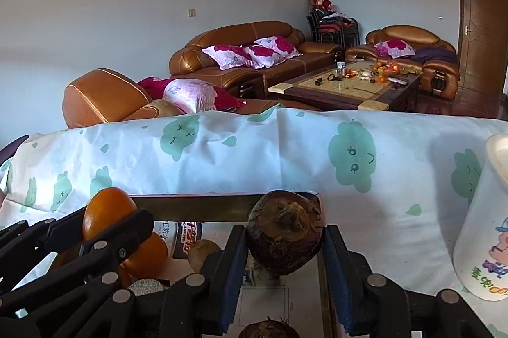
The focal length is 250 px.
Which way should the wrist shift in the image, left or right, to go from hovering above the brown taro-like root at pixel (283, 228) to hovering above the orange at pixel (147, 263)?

left

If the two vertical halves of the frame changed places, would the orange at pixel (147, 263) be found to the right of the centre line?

yes

